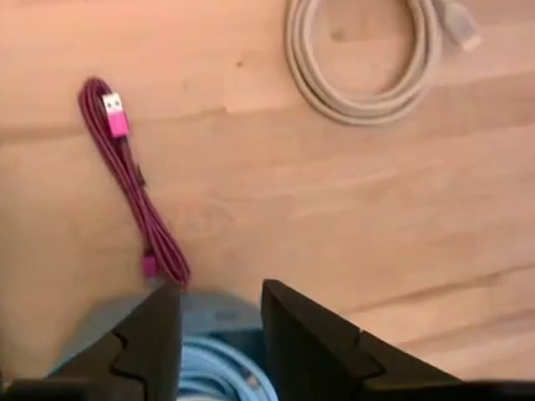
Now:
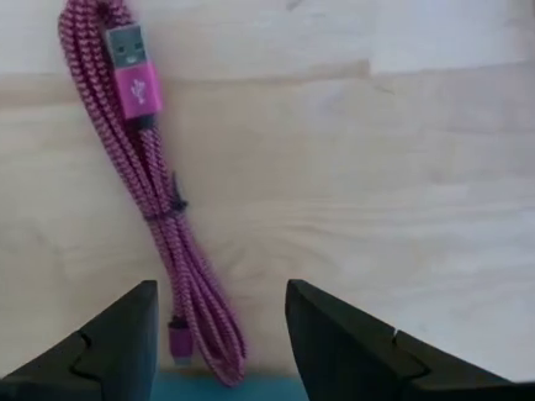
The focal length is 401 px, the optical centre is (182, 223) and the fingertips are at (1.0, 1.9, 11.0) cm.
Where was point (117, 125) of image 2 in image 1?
[108, 143]
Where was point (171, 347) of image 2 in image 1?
[144, 270]
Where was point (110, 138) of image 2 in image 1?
[105, 150]
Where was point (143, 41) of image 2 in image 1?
[119, 101]
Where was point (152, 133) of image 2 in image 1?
[126, 146]
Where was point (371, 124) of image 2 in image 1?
[233, 137]
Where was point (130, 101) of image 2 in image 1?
[115, 130]
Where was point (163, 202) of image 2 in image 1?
[134, 183]
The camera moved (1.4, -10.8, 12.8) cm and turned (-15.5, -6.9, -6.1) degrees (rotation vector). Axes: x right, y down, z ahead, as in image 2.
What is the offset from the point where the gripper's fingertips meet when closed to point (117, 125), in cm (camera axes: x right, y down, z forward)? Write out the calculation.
Match in image 1: (108, 143)
Lens distortion: small
Without the rotation = (108, 143) rotated by (15.5, 6.9, 6.1) degrees = (168, 17)
Shift in y = 17 - 125 = -108 px
Pixels from centre = 17 - 223 = -206 px
Depth = (focal length * move down - pixels from centre * move ahead) / shift = (401 * (-10.8) - (-206) * 12.8) / (-108) = (-4330.8 - (-2636.8)) / (-108) = -1694 / (-108) = 15.7 cm
Right of the camera = (x - centre x) * depth / focal length = (117 - 182) * 15.7 / 401 = -2.5 cm
Down from the camera = (y - centre y) * depth / focal length = (125 - 223) * 15.7 / 401 = -3.8 cm
Offset = (right, down, depth) - fingertips = (-2.5, -3.8, 15.7) - (1.0, 1.9, 11.0) = (-3.5, -5.7, 4.7) cm
Between the fingers? no
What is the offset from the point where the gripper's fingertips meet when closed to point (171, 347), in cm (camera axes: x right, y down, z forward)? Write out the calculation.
Match in image 1: (144, 270)
Lens distortion: small
Without the rotation = (144, 270) rotated by (15.5, 6.9, 6.1) degrees = (194, 159)
Shift in y = 159 - 347 = -188 px
Pixels from centre = 159 - 223 = -64 px
Depth = (focal length * move down - pixels from centre * move ahead) / shift = (401 * (-10.8) - (-64) * 12.8) / (-188) = (-4330.8 - (-819.2)) / (-188) = -3511.6 / (-188) = 18.7 cm
Right of the camera = (x - centre x) * depth / focal length = (171 - 182) * 18.7 / 401 = -0.5 cm
Down from the camera = (y - centre y) * depth / focal length = (347 - 223) * 18.7 / 401 = 5.8 cm
Offset = (right, down, depth) - fingertips = (-0.5, 5.8, 18.7) - (1.0, 1.9, 11.0) = (-1.5, 3.9, 7.7) cm
Between the fingers? no
